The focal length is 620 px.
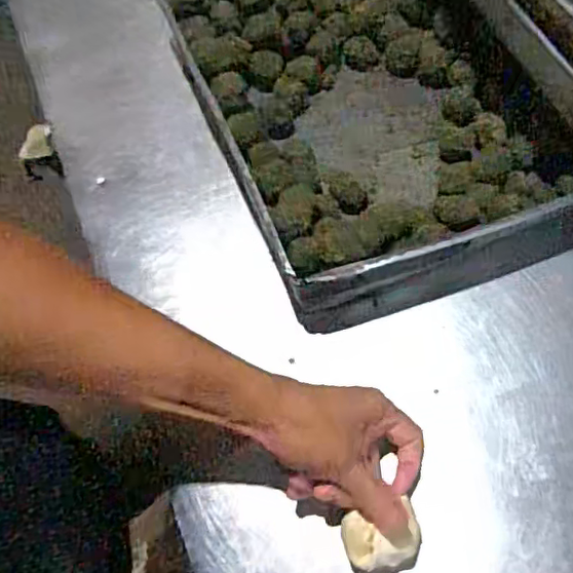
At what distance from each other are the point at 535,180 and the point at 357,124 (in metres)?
0.181

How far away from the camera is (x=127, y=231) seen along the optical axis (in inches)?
22.89

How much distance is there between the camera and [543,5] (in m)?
0.434

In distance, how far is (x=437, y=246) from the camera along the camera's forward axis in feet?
1.488

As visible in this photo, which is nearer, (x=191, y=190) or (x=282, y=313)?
(x=282, y=313)

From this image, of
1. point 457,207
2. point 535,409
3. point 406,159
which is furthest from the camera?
point 406,159

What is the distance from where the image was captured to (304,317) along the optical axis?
0.514 metres

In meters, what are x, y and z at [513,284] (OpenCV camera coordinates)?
(0.194, -0.001, 0.499)

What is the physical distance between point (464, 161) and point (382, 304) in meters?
0.154

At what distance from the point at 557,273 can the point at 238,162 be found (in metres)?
0.279

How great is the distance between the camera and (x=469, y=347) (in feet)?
1.585

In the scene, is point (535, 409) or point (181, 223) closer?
point (535, 409)

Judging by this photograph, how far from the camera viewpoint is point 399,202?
529 mm

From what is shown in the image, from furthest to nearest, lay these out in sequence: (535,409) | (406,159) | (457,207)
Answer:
1. (406,159)
2. (457,207)
3. (535,409)

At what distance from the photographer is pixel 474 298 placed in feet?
1.636

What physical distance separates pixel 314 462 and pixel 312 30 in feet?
1.387

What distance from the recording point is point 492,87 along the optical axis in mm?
567

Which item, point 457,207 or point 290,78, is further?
point 290,78

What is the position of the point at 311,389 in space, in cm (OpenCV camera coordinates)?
(1.9, 6.9, 41.1)

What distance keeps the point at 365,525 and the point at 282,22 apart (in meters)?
0.464

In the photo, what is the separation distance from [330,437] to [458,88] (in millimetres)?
377

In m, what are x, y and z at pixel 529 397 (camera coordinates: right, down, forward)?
(0.194, 0.089, 0.462)

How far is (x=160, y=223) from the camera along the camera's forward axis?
1.909ft
